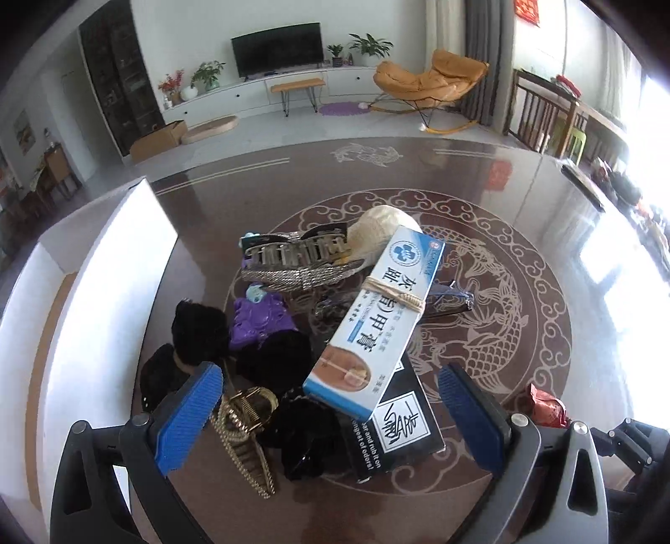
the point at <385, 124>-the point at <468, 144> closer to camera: The point at <468, 144>
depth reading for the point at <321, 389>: 133 mm
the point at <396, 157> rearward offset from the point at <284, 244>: 179 mm
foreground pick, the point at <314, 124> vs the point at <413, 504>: The point at <413, 504>
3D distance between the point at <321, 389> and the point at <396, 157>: 387 mm
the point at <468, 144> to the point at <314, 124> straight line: 1784 mm
